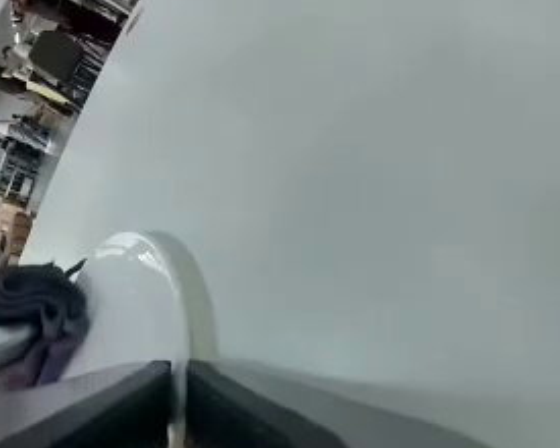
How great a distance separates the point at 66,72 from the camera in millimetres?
2101

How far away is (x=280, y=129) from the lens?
150 mm

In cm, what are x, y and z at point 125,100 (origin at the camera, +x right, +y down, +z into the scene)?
(-18.0, -15.2, 32.1)

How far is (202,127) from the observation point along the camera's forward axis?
7.67 inches

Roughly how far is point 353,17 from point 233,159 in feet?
0.314

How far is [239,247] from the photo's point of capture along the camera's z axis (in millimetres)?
142

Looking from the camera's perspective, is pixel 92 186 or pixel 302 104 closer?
pixel 302 104

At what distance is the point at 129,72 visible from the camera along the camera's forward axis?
0.347m

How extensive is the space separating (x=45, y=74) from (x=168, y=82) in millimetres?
2826

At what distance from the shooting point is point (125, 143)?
0.908ft

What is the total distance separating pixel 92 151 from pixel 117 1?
208.1 cm

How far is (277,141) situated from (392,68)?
60 mm

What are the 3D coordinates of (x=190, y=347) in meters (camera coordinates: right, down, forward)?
(-0.039, 0.059, 0.135)

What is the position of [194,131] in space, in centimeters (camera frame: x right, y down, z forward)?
(-5.6, -6.4, 19.9)

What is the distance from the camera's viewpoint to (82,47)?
2.183 m

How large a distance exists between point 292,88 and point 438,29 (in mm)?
72

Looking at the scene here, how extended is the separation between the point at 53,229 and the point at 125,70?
0.260 m

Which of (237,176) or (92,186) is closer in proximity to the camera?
(237,176)

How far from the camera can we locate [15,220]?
2356mm

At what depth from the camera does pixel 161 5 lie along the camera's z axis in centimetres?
35.6
